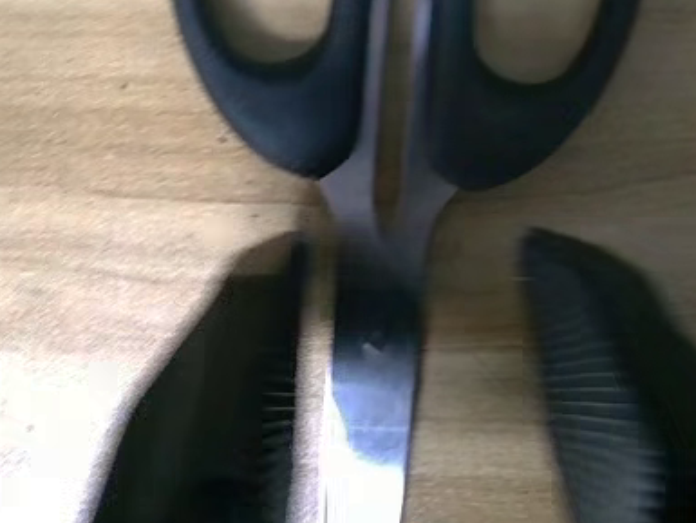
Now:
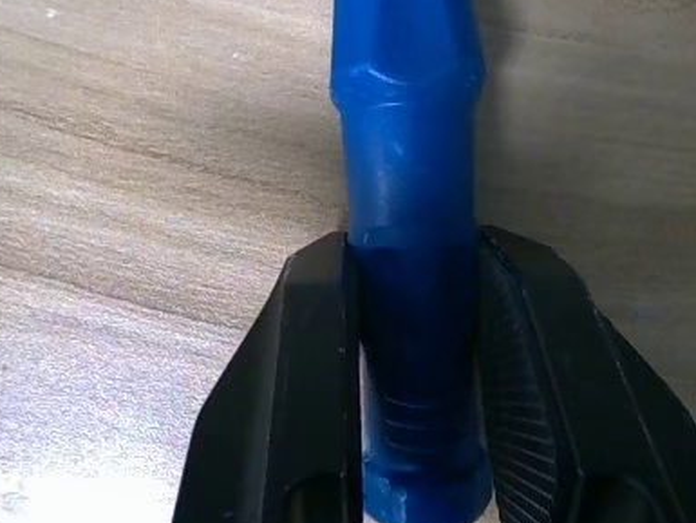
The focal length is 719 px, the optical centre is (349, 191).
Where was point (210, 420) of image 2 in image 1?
on the gripper
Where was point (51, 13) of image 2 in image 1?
out of view
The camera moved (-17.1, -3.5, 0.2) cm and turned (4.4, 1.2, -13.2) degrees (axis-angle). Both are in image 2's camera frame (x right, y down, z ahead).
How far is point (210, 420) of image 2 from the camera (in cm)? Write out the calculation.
In image 1: it moves with the camera, so can't triangulate
Depth ≈ 6.6 cm
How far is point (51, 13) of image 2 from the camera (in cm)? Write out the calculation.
In image 1: out of view, so can't triangulate
Depth ≈ 11.1 cm
